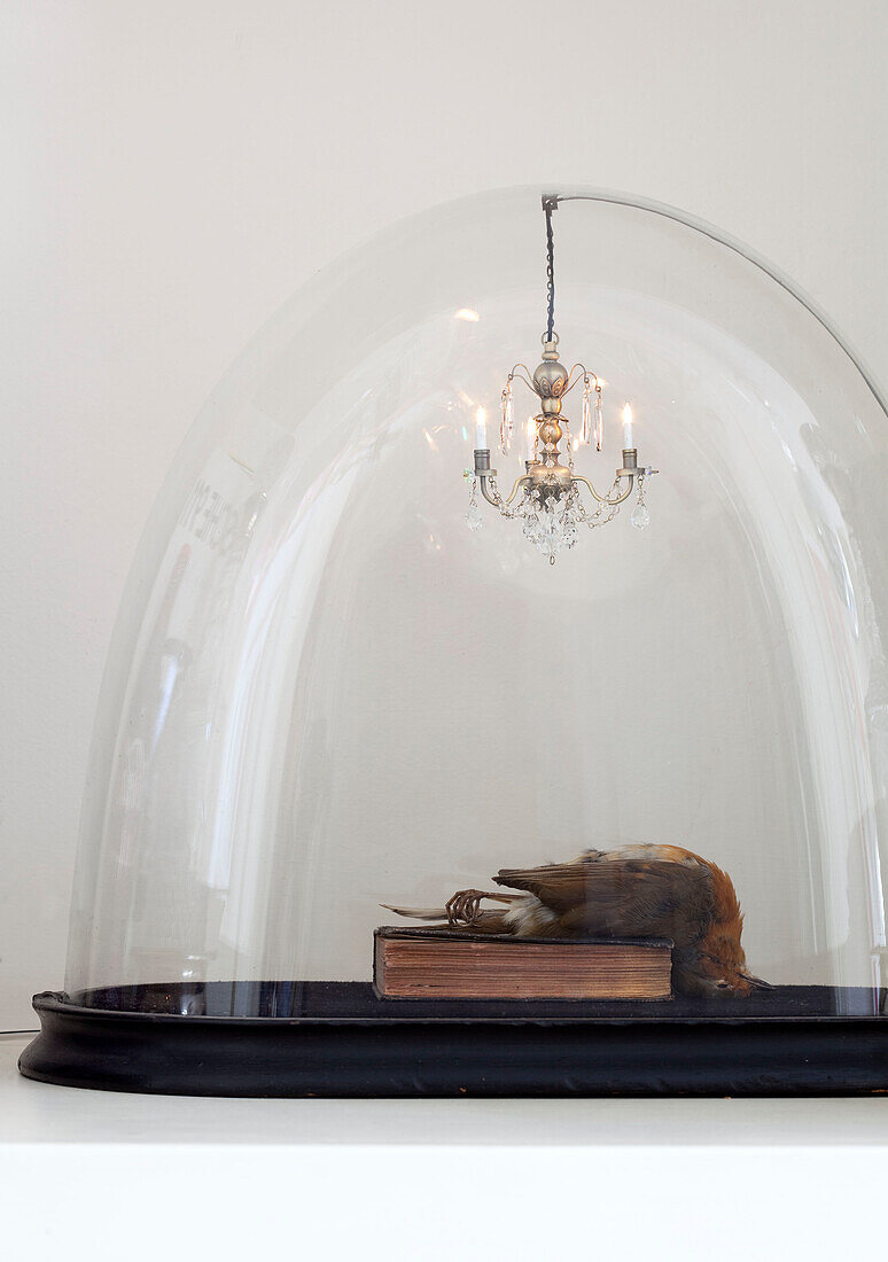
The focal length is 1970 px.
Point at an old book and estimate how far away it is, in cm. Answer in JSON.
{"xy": [518, 967], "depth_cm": 67.9}
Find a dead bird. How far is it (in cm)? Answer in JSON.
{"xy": [621, 910], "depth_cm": 70.0}
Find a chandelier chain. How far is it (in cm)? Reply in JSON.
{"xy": [550, 266], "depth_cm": 76.3}
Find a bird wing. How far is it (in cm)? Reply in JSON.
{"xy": [622, 897], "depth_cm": 70.2}
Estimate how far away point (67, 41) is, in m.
1.011
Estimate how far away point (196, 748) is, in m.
0.715
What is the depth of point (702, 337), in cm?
74.9
